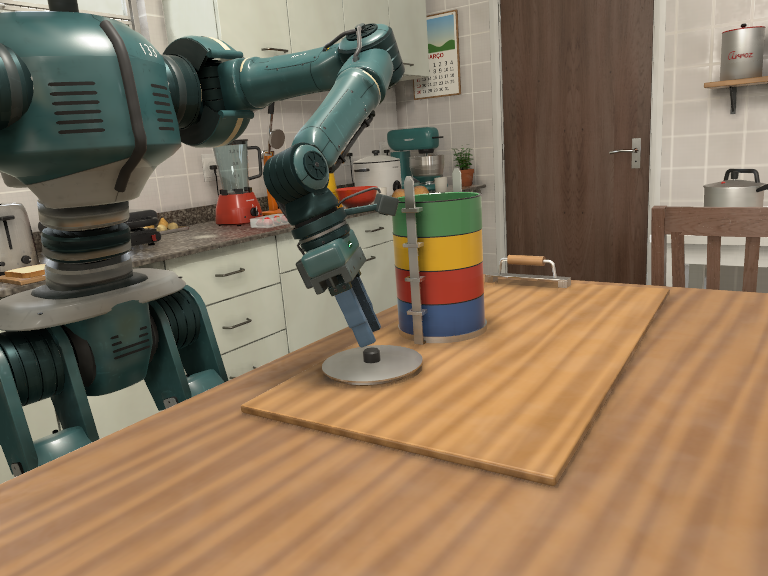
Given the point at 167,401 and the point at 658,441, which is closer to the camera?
the point at 658,441

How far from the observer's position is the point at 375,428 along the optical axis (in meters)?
0.606

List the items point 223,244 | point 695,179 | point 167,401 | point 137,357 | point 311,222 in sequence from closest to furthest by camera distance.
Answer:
1. point 311,222
2. point 137,357
3. point 167,401
4. point 223,244
5. point 695,179

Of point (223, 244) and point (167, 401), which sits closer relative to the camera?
point (167, 401)

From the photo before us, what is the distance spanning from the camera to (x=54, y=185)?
840 millimetres

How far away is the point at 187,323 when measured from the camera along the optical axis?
1.085 meters

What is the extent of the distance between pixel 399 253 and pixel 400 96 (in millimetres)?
3120

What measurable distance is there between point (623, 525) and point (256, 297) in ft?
6.087

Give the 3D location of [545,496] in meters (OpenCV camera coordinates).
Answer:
(0.130, 0.168, 0.488)

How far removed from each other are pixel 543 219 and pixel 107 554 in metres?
3.225

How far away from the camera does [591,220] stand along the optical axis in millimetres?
3273

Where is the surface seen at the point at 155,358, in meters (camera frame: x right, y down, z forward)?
(-0.403, 0.124, 1.069)

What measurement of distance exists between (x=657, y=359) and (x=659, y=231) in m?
1.066

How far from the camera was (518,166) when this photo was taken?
3.439 m

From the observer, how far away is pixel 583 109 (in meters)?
3.165

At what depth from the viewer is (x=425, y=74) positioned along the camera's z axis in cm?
344.8

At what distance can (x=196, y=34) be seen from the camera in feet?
7.698

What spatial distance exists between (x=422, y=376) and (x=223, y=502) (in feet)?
0.960

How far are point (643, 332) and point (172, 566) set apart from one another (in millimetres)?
657

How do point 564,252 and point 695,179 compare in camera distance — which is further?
point 564,252

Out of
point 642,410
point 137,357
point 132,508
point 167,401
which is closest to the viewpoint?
point 132,508

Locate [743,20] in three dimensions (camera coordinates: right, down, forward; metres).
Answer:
(1.587, -1.181, 2.674)

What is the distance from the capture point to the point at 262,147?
290.9 centimetres
